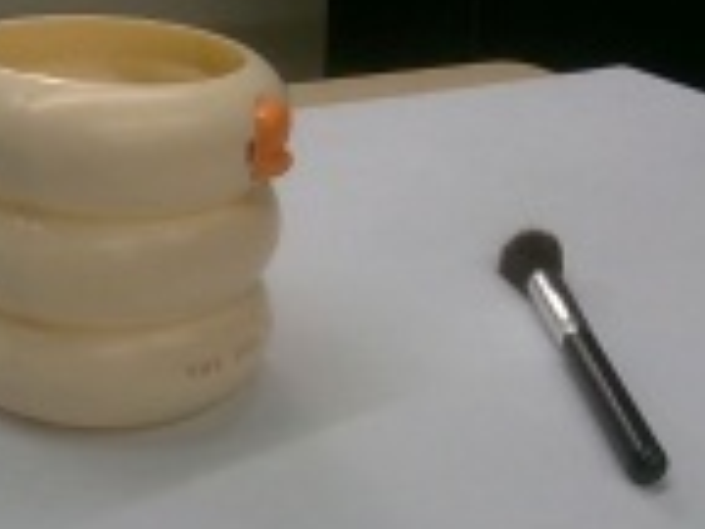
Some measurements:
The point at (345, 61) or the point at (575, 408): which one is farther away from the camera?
The point at (345, 61), I'd say.
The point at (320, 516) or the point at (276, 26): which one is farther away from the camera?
The point at (276, 26), I'd say.
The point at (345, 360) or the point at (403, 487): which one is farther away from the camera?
The point at (345, 360), I'd say.
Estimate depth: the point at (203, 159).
Somewhere near 269mm.
